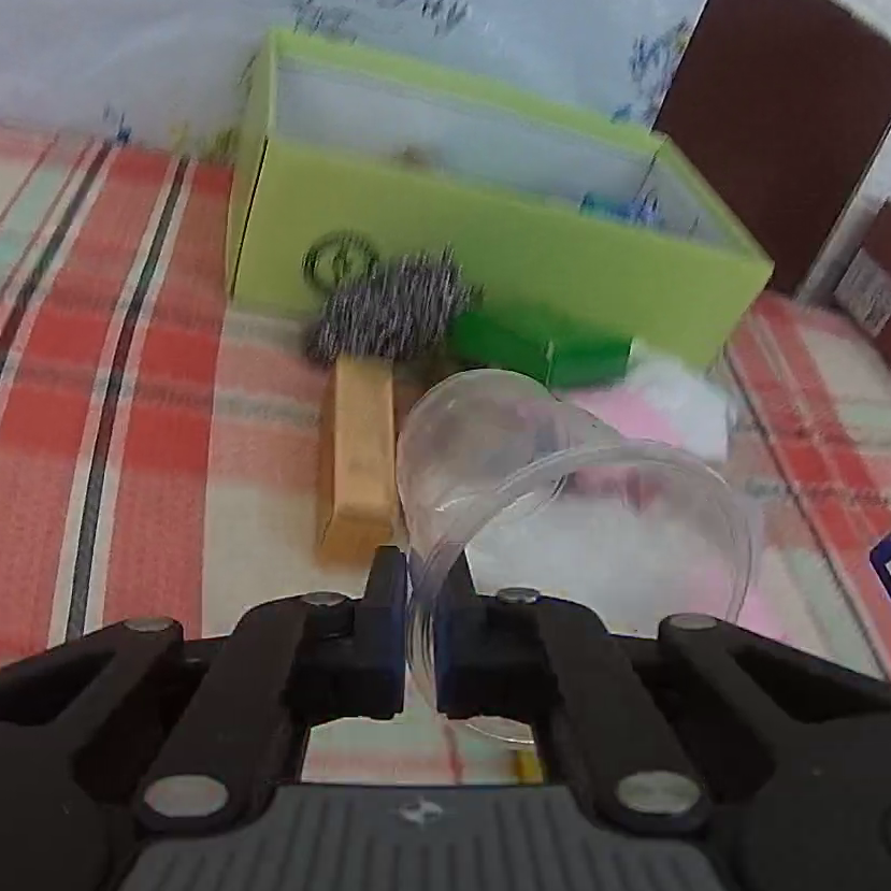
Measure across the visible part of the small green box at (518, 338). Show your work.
Real size ≈ 8.2 cm
Edges: (454, 321), (628, 368)
Size in pixels = √((628 - 454)² + (368 - 321)²) = 180 px
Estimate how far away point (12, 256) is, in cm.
34.5
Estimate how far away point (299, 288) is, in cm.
37.2
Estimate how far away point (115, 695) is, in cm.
7.4
